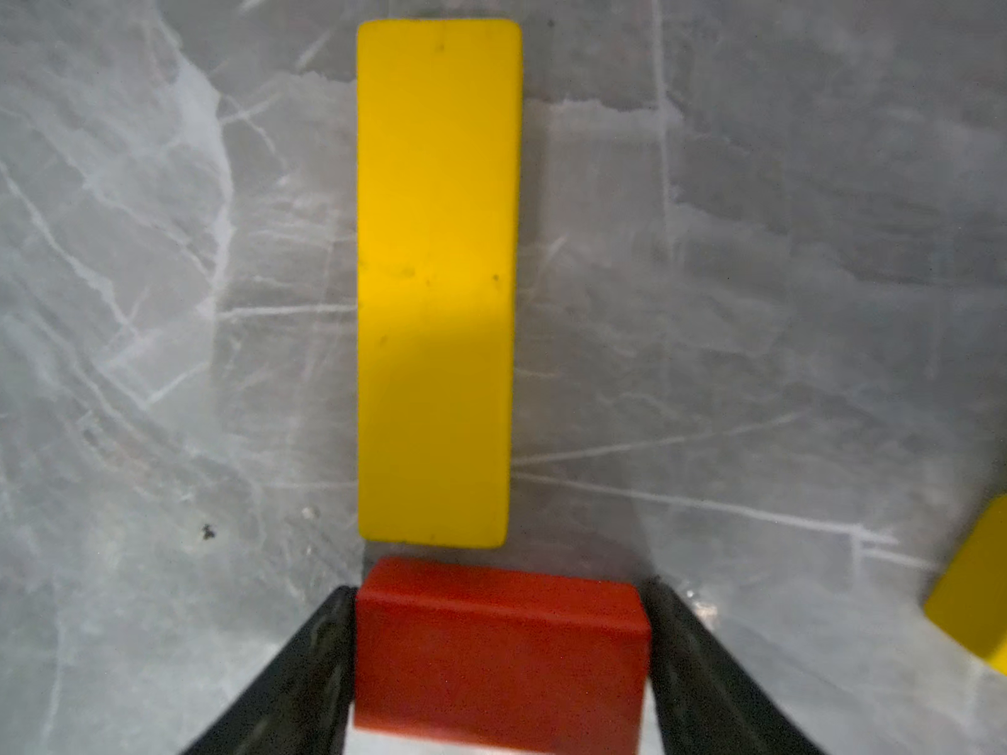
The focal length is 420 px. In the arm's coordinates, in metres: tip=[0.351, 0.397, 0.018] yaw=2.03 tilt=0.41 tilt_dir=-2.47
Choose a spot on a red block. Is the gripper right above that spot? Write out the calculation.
Red block: at (500, 654)
Where the gripper would land: (485, 612)
Error right in the picture ≈ 0.004 m
Error up in the picture ≈ -0.001 m
Picture right, in the arm's axes = (cos(yaw), sin(yaw)) = (cos(2.03), sin(2.03)) = (-0.443, 0.896)
Picture up, in the arm's axes = (-sin(yaw), cos(yaw)) = (-0.896, -0.443)
Move = error right * picture right + error up * picture up = 0.004 * (-0.443, 0.896) + (-0.001) * (-0.896, -0.443) = (-0.001, 0.004) m
Goal = tip + move = (0.351, 0.397) + (-0.001, 0.004) = (0.350, 0.401) m
Distance to move = sqrt((-0.001)^2 + 0.004^2) = 0.004 m
Lined up (within 0.02 m)? 0.004 < 0.02, so yes
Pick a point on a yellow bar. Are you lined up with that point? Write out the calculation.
Yellow bar: at (435, 282)
Where the gripper would land: (485, 612)
Error right in the picture ≈ -0.009 m
Error up in the picture ≈ 0.067 m
Picture right, in the arm's axes = (cos(yaw), sin(yaw)) = (cos(2.03), sin(2.03)) = (-0.443, 0.896)
Picture up, in the arm's axes = (-sin(yaw), cos(yaw)) = (-0.896, -0.443)
Move = error right * picture right + error up * picture up = -0.009 * (-0.443, 0.896) + 0.067 * (-0.896, -0.443) = (-0.056, -0.038) m
Goal = tip + move = (0.351, 0.397) + (-0.056, -0.038) = (0.295, 0.359) m
Distance to move = sqrt((-0.056)^2 + (-0.038)^2) = 0.068 m
Lined up (within 0.02 m)? 0.068 >= 0.02, so no
